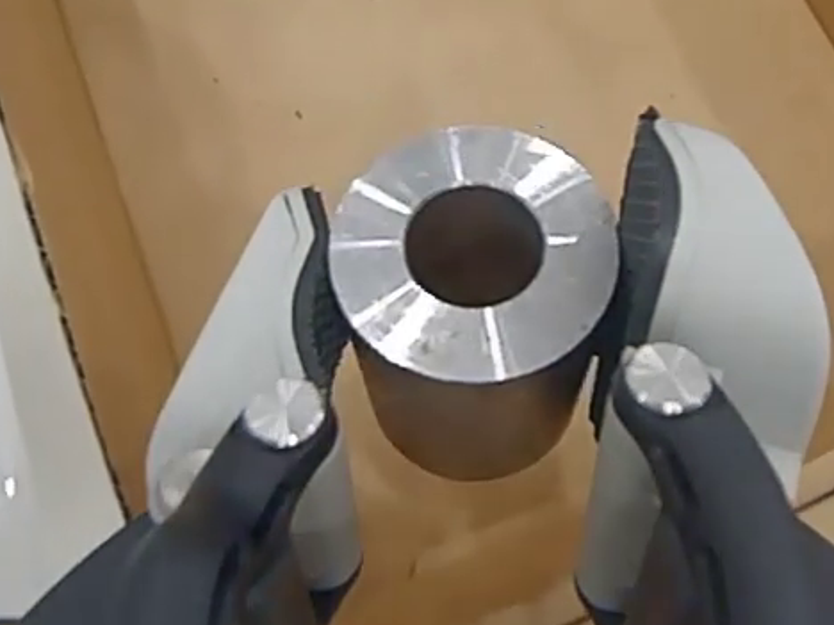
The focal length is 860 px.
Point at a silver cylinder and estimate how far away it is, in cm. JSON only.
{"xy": [483, 225], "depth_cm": 12.0}
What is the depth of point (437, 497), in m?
0.200
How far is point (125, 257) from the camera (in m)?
0.197
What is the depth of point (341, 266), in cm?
11.0
